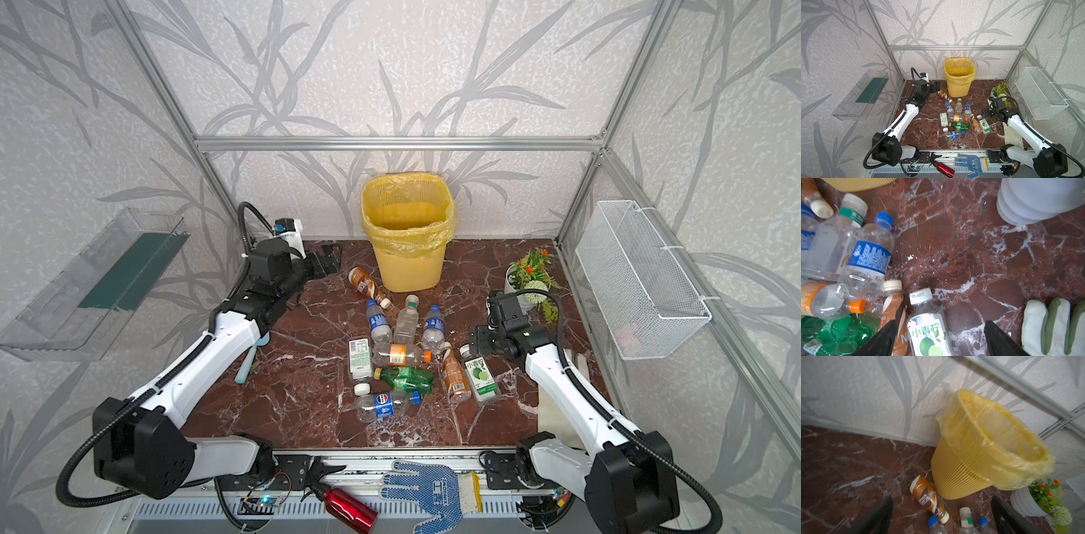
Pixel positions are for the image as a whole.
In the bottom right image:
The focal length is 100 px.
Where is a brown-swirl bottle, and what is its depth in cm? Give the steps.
Location: (928, 497)
Edge pixels: (913, 479), (945, 523)
Size in the image = sqrt((945 - 913)^2 + (523 - 479)^2) = 54 px
Physical size ≈ 16.6 cm
Depth = focal length * physical size / size in the image = 100 * 16.6 / 54 = 30.7 cm
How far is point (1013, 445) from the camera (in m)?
0.340
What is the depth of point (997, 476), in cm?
20.2
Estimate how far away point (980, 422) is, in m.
0.413
